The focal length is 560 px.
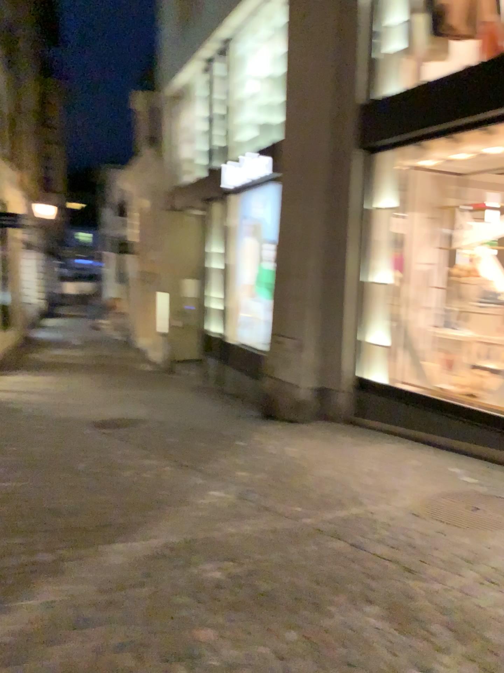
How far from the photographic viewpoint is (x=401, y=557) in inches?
116

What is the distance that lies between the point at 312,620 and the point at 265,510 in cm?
133

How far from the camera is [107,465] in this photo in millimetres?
4699

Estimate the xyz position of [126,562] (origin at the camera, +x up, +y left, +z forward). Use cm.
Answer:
(-119, 64, 287)

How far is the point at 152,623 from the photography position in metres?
2.30

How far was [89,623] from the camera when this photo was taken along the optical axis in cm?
229

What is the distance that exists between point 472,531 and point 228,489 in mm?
1673

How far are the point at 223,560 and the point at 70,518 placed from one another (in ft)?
3.78

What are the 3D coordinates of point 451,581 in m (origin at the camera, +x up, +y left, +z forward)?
(-1.22, -0.97, 2.72)

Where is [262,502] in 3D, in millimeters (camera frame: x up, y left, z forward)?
(-1174, -79, 3801)

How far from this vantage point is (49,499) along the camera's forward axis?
3842mm

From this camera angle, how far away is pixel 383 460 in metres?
4.67

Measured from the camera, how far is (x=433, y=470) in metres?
4.38

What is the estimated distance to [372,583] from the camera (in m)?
2.66

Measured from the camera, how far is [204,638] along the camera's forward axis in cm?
219
